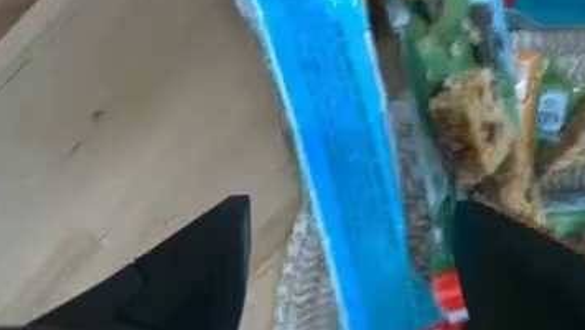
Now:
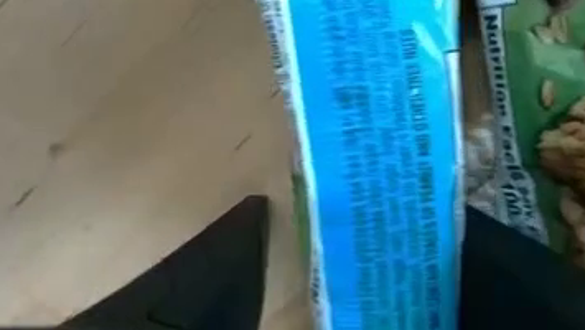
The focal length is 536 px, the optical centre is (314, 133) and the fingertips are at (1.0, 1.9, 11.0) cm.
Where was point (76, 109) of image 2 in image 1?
[113, 88]
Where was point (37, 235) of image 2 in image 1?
[83, 177]
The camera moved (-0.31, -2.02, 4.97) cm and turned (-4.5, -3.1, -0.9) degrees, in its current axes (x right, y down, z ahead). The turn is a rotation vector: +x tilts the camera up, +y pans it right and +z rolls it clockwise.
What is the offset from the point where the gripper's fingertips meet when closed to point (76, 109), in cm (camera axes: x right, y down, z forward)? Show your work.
Same point in image 1: (113, 88)
Lens distortion: small
Without the rotation = (113, 88) rotated by (4.5, 3.1, 0.9) degrees = (145, 44)
Disparity in x = 145 − 76 = 69 px
Pixels from centre = 145 − 314 = -169 px
Depth = (focal length × move right − pixels from centre × move ahead) / disparity = (536 × (-0.31) − (-169) × 4.97) / 69 = (-166.16 − (-839.93)) / 69 = 673.77 / 69 = 9.8 cm
Right of the camera = (x − centre x) × depth / focal length = (76 − 314) × 9.8 / 536 = -4.4 cm
Down from the camera = (y − centre y) × depth / focal length = (109 − 133) × 9.8 / 536 = -0.4 cm
Offset = (right, down, depth) − fingertips = (-4.4, -0.4, 9.8) − (1.0, 1.9, 11.0) = (-5.4, -2.3, -1.2) cm
Is that point where the fingertips would close? no
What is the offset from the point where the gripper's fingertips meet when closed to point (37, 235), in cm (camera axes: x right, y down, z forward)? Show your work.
Same point in image 1: (83, 177)
Lens distortion: small
Without the rotation = (83, 177) rotated by (4.5, 3.1, 0.9) degrees = (117, 131)
Disparity in y = 131 − 235 = -104 px
Pixels from centre = 131 − 133 = -2 px
Depth = (focal length × move down − pixels from centre × move ahead) / disparity = (536 × (-2.02) − (-2) × 4.97) / (-104) = (-1082.72 − (-9.94)) / (-104) = -1072.78 / (-104) = 10.3 cm
Right of the camera = (x − centre x) × depth / focal length = (37 − 314) × 10.3 / 536 = -5.3 cm
Down from the camera = (y − centre y) × depth / focal length = (235 − 133) × 10.3 / 536 = 2.0 cm
Offset = (right, down, depth) − fingertips = (-5.3, 2.0, 10.3) − (1.0, 1.9, 11.0) = (-6.3, 0.1, -0.7) cm
Is that point where the fingertips would close? no
